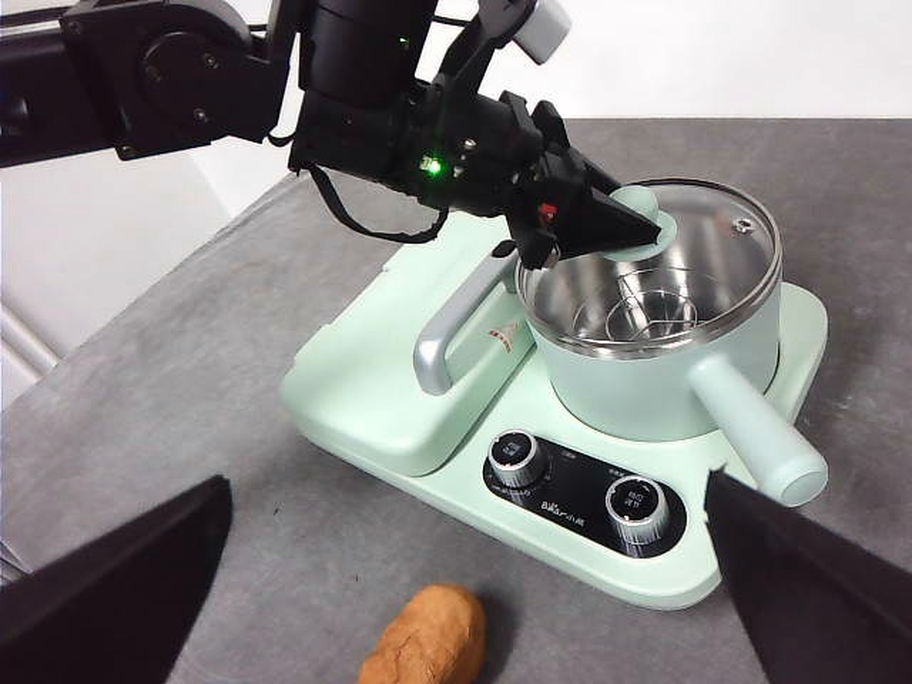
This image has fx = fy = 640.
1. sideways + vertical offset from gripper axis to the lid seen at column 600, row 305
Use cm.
Right 8.7 cm / down 5.9 cm
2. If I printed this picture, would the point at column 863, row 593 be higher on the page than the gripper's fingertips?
No
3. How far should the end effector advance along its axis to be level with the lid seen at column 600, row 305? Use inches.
About 11.6 in
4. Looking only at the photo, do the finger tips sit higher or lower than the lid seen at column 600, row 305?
Lower
